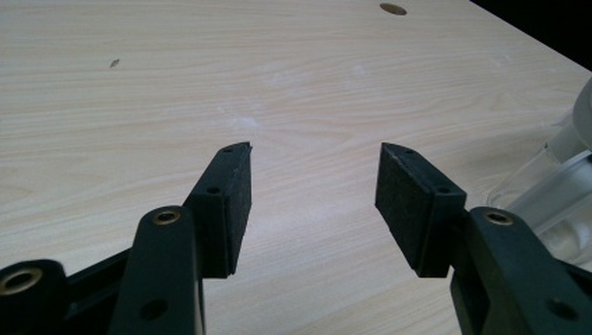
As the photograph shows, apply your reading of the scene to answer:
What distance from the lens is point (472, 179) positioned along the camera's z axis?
273 millimetres

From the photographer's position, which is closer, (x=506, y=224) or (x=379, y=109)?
(x=506, y=224)

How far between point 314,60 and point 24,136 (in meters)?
0.282

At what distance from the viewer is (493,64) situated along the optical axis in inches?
17.55

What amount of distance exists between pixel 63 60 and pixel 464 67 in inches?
18.74

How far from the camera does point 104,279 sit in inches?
2.61

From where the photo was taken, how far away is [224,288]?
175 mm

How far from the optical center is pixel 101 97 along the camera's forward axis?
0.260 m

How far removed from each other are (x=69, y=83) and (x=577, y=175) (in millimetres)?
374

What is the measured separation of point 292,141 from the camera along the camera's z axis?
264mm

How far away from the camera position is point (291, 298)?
178 mm

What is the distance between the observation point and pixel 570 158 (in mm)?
166

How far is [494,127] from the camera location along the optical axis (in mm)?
335

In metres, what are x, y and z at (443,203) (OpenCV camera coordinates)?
(0.038, 0.009, 0.078)

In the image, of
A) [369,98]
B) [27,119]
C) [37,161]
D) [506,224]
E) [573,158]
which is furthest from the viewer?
[369,98]

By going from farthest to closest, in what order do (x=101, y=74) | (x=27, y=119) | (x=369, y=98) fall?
(x=369, y=98)
(x=101, y=74)
(x=27, y=119)

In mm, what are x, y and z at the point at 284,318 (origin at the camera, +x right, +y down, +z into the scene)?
(-7, 85, 169)

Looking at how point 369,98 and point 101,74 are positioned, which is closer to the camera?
point 101,74

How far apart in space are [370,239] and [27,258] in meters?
0.206

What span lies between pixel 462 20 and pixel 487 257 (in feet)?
2.089

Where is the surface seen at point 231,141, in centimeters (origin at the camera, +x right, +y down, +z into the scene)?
(-5.4, -2.2, 25.1)

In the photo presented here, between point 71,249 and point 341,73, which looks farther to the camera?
point 341,73

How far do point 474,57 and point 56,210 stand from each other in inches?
20.80
